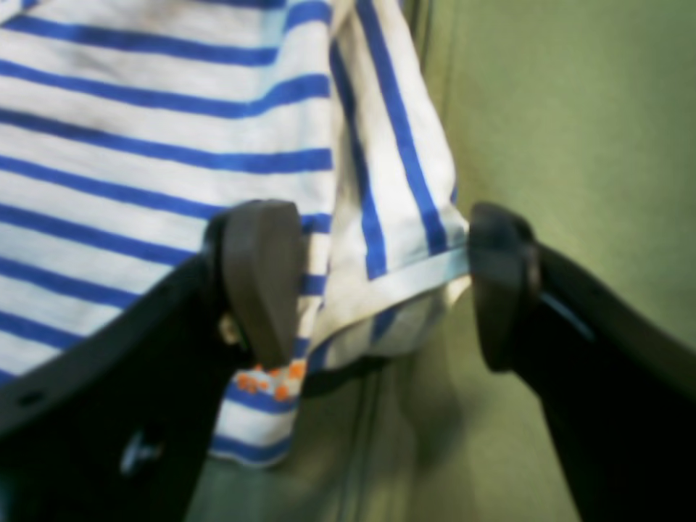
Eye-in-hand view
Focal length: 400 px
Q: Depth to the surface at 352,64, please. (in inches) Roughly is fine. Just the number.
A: 6
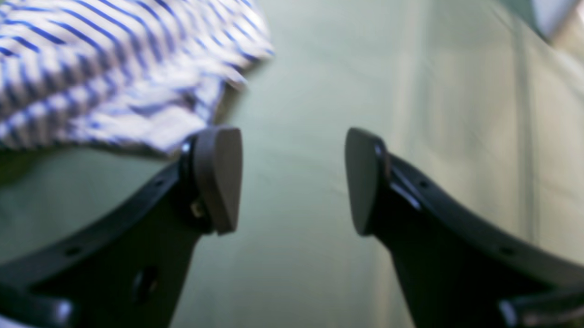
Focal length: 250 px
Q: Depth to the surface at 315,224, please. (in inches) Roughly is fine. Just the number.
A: 10
